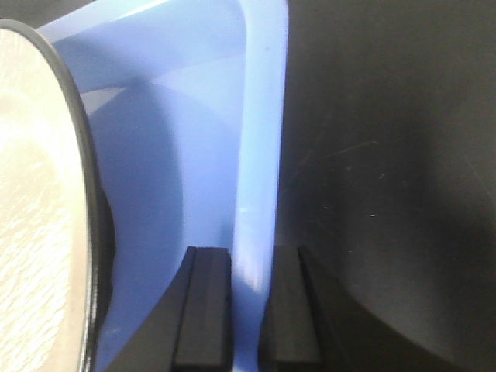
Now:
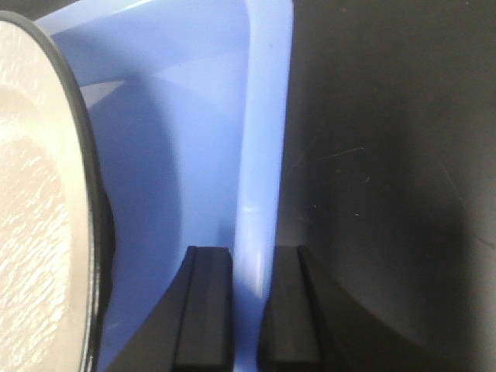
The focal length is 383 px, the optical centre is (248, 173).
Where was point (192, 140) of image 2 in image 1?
[184, 141]
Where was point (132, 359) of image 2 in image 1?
on the gripper
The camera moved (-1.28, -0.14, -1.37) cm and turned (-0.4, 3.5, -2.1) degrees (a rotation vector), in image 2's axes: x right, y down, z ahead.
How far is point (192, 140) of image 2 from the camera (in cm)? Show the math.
Same point in image 1: (184, 141)
Lens distortion: small
Without the rotation = (184, 141) rotated by (0.4, -3.5, 2.1) degrees = (161, 135)
Parallax in x = 161 - 192 = -31 px
Pixels from centre = 161 - 248 = -87 px
Depth = (focal length × move right - pixels from centre × move ahead) / parallax = (383 × (-1.28) - (-87) × (-1.37)) / (-31) = (-490.24 - 119.19) / (-31) = -609.43 / (-31) = 19.7 cm
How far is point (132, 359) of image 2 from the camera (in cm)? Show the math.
Same point in image 1: it moves with the camera, so can't triangulate
Depth by eye ≈ 6.6 cm
